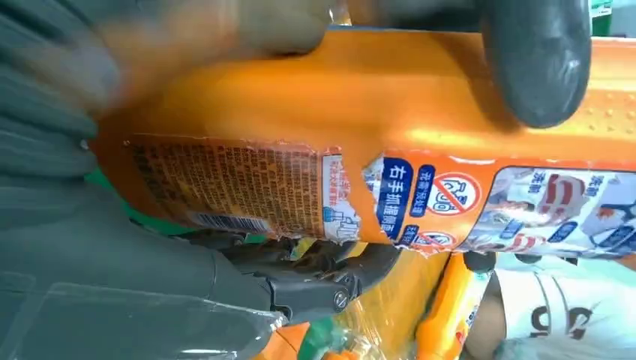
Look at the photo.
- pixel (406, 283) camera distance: 466 millimetres
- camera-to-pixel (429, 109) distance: 83 millimetres
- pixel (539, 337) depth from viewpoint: 628 millimetres
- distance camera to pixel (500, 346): 665 millimetres
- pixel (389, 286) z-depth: 420 millimetres
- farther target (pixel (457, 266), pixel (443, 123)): Pixel (457, 266)
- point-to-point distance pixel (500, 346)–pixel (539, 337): 76 millimetres
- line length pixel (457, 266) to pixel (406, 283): 164 millimetres
